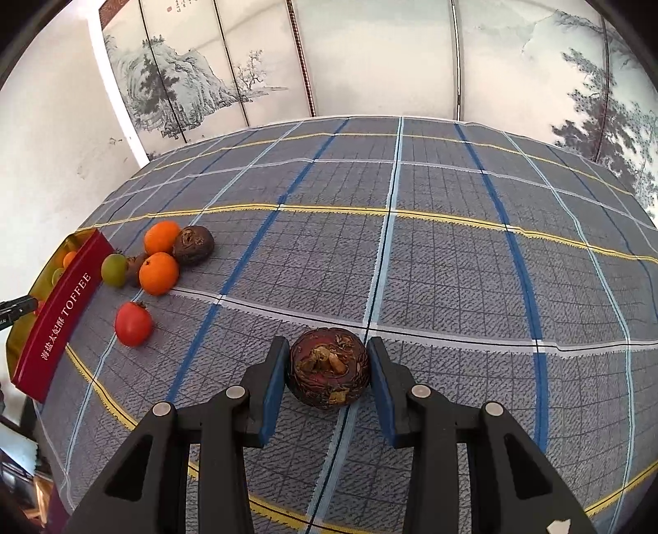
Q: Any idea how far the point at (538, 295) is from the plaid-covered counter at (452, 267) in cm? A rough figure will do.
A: 7 cm
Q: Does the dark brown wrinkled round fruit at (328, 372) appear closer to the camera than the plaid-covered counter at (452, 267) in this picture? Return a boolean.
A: True
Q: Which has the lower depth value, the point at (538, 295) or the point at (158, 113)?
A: The point at (538, 295)
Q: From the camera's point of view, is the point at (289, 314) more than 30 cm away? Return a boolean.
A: False
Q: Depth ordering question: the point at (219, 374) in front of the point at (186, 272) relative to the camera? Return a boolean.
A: True
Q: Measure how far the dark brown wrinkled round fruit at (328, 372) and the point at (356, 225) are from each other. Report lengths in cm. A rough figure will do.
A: 13 cm
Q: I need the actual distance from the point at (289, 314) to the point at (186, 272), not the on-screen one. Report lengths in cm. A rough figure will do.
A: 11 cm
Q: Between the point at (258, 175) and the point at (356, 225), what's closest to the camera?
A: The point at (356, 225)
